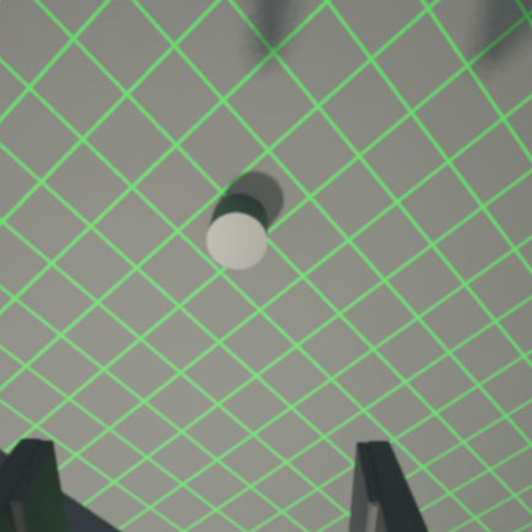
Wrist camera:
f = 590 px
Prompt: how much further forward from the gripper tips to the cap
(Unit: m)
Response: 0.115

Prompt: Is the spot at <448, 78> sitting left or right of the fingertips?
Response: right

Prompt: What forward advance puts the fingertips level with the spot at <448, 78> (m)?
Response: 0.133

